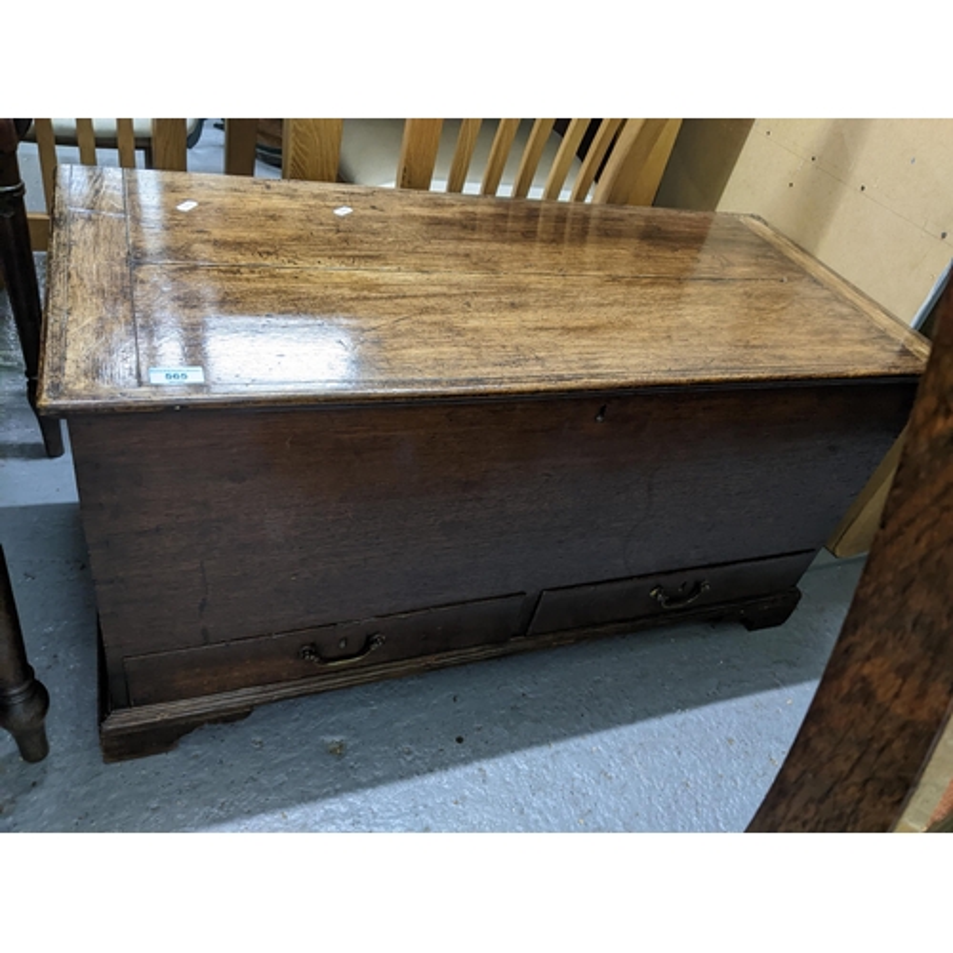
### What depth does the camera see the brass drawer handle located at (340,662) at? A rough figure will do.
1.6 m

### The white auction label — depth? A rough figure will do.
1.2 m

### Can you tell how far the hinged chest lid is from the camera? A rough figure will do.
1.4 m

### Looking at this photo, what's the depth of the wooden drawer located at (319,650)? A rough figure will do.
1.5 m

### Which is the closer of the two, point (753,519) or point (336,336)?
point (336,336)

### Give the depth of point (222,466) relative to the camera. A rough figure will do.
1.3 m

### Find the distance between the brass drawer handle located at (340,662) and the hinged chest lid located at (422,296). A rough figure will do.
0.5 m

